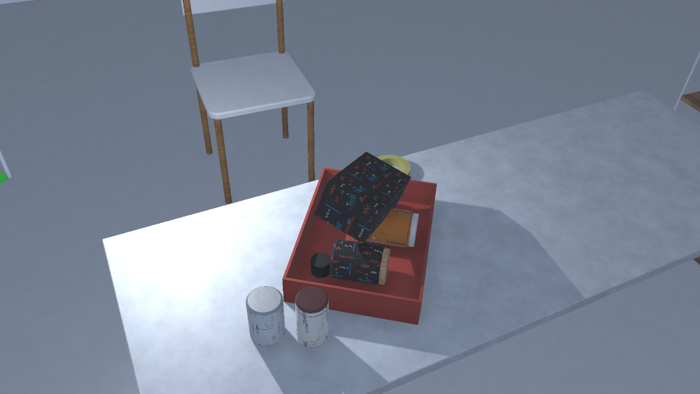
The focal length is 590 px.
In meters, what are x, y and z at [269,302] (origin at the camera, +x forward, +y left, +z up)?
(1.172, 0.159, -0.208)

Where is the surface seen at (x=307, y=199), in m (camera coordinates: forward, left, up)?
(1.576, 0.114, -0.007)

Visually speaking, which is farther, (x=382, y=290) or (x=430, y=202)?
(x=430, y=202)

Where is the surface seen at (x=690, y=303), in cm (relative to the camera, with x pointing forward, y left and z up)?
(220.5, -127.0, -39.8)

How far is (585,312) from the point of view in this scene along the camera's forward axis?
84.98 inches

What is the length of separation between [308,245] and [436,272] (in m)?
0.316

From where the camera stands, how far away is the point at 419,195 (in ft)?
5.106

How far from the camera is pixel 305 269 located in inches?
54.49

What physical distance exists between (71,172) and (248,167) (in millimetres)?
794

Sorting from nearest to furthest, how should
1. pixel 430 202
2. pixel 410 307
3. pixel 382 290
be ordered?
1. pixel 410 307
2. pixel 382 290
3. pixel 430 202

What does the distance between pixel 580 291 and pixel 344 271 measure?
550 mm

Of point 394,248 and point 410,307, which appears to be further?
point 394,248

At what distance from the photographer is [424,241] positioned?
146.7 centimetres

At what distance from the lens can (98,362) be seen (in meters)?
1.937

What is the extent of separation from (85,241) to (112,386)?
70.2cm

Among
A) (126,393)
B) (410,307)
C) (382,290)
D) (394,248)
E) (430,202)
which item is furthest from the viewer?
(126,393)

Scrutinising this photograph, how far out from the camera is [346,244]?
1326mm

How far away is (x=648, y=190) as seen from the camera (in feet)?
5.421

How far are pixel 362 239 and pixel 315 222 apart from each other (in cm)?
25.9

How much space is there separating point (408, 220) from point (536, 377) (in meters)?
0.904

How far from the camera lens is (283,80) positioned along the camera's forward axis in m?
2.445

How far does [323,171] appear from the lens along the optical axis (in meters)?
1.549

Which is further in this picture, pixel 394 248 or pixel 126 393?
pixel 126 393
